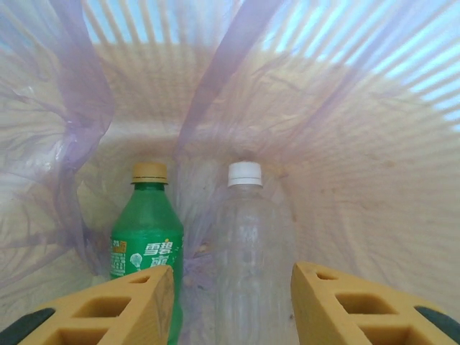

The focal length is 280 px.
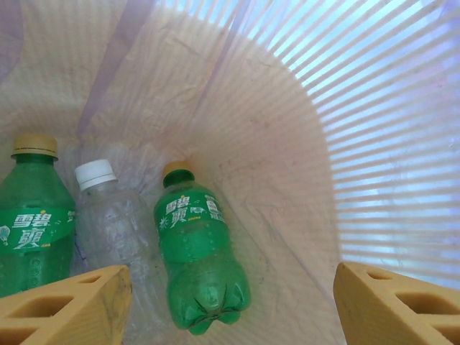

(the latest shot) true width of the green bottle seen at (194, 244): 6 cm.
